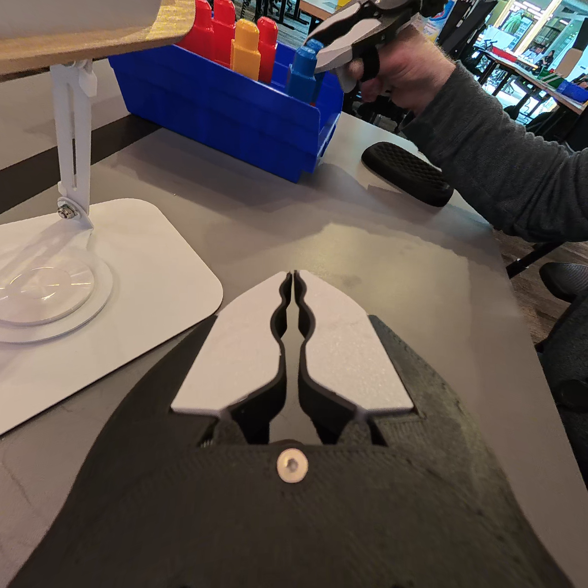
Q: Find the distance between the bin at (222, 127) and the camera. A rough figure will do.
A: Around 33 centimeters.
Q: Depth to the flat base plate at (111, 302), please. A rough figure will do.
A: Looks like 20 centimeters.
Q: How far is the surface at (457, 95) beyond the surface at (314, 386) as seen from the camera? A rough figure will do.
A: Roughly 27 centimeters farther from the camera.
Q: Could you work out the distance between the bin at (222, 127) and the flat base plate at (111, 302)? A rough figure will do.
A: It's about 27 centimeters.
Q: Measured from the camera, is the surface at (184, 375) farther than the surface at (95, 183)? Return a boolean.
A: False
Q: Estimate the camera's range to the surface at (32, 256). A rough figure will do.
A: Somewhere near 19 centimeters.
